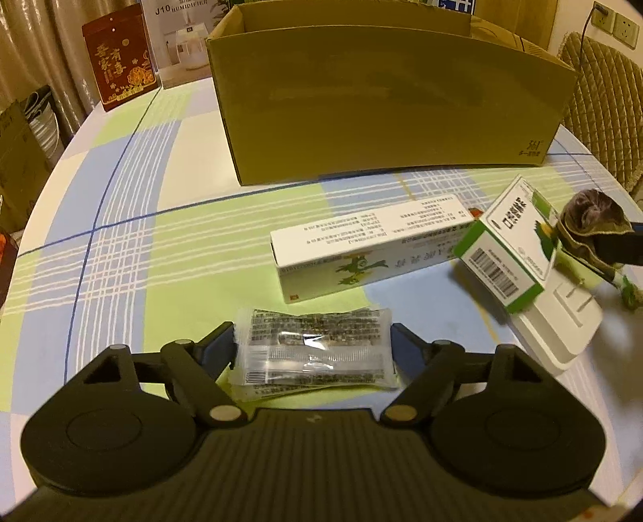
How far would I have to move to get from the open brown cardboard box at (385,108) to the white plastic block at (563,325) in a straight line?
Approx. 7.6 in.
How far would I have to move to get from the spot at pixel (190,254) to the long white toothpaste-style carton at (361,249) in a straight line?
Approx. 4.9 in.
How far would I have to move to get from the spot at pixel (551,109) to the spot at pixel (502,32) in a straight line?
Approx. 5.6 in.
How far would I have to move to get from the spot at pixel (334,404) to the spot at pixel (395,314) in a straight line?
Approx. 2.6 in.
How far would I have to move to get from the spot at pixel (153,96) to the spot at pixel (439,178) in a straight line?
Approx. 17.7 in.
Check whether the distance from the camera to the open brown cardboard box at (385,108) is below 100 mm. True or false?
False.
